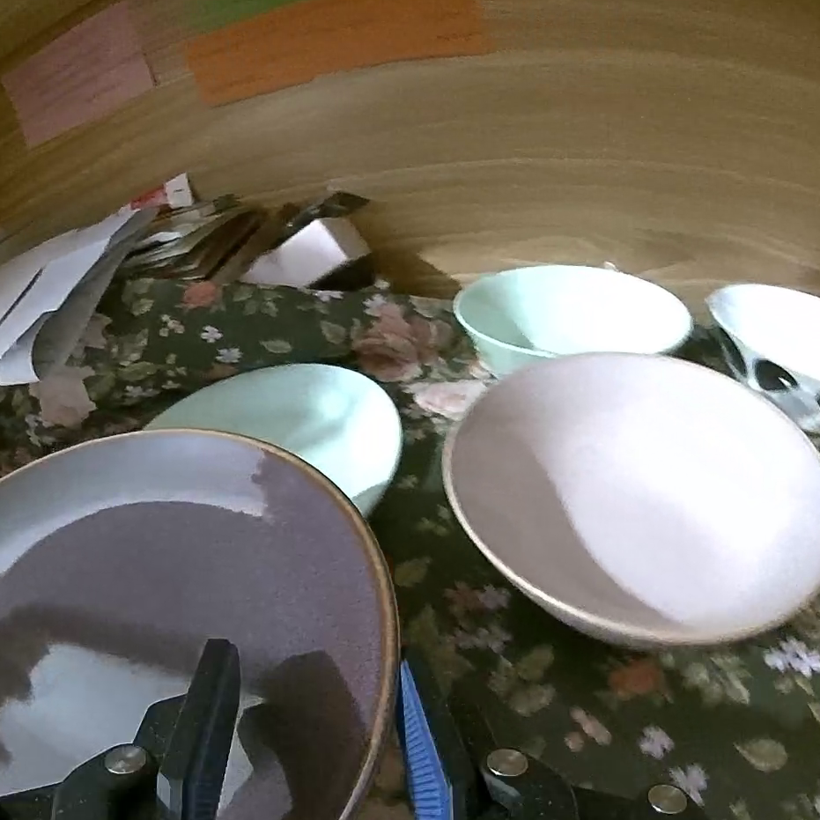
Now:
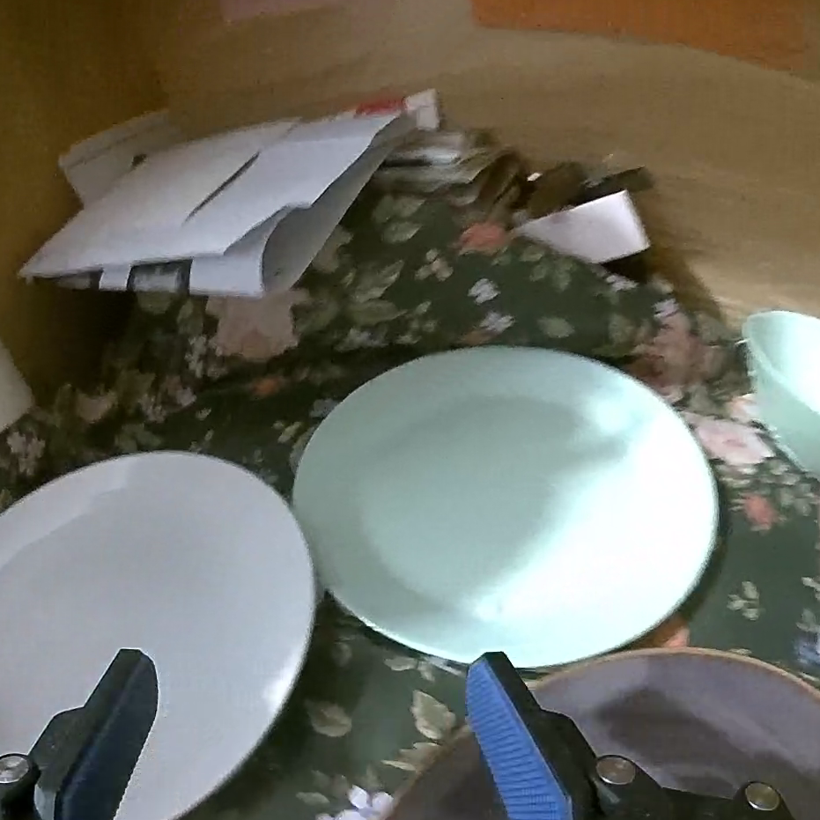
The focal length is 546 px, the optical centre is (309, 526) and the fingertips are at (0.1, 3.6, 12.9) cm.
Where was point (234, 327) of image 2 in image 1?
[49, 403]
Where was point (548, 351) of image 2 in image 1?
[280, 367]
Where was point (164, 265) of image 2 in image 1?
out of view
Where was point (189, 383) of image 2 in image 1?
[34, 452]
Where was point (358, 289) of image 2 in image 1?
[122, 356]
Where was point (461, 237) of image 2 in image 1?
[183, 298]
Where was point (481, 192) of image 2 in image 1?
[206, 255]
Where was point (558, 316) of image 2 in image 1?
[277, 337]
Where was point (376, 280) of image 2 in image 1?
[133, 347]
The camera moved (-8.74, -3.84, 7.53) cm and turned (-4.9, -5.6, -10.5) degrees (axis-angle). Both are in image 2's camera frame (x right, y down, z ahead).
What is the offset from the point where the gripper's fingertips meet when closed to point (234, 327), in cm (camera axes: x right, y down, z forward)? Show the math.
Same point in image 1: (49, 403)
Lens distortion: too large to triangulate
Depth by eye ≈ 28.4 cm
Right of the camera ≈ -4.1 cm
Down from the camera ≈ -11.0 cm
From the fingertips = (right, down, depth) − fingertips = (-4.1, -11.0, 28.4) − (0.1, 3.6, 12.9) = (-4.2, -14.6, 15.5) cm
Would closing now pinch that exact spot? no
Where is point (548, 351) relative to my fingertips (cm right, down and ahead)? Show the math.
Same point in image 1: (280, 367)
Lens distortion: too large to triangulate
Depth by eye ≈ 25.5 cm
Right of the camera ≈ 12.4 cm
Down from the camera ≈ -9.1 cm
From the fingertips = (right, down, depth) − fingertips = (12.4, -9.1, 25.5) − (0.1, 3.6, 12.9) = (12.3, -12.7, 12.6) cm
Would closing now pinch that exact spot? no
